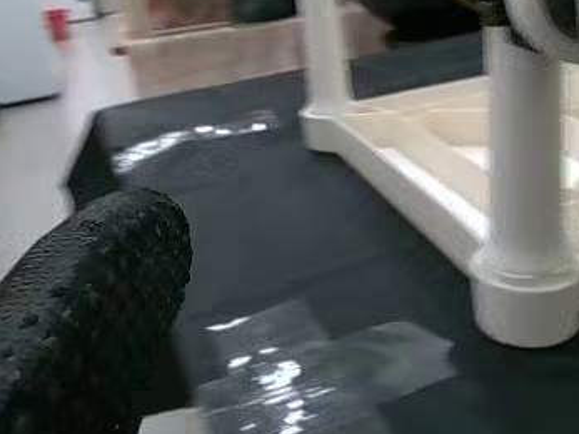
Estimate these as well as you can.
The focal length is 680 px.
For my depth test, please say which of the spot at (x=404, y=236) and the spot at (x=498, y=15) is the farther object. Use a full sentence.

Between the spot at (x=404, y=236) and the spot at (x=498, y=15), the more distant from the lens is the spot at (x=404, y=236).

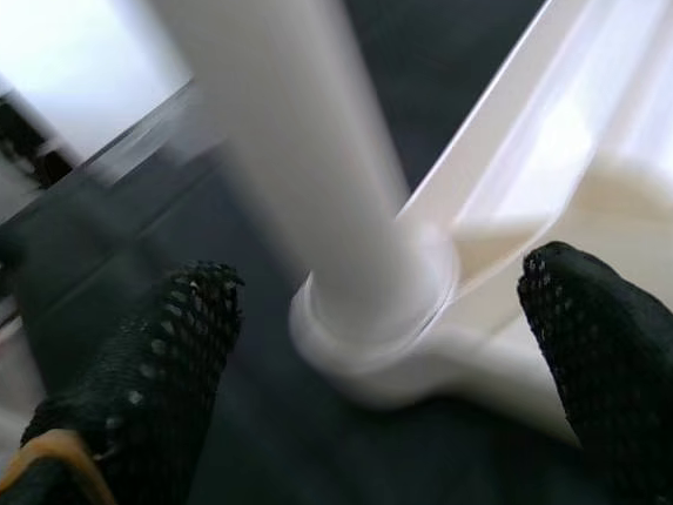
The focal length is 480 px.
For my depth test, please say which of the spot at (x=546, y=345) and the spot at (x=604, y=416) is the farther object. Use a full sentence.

Between the spot at (x=546, y=345) and the spot at (x=604, y=416), the more distant from the lens is the spot at (x=546, y=345).

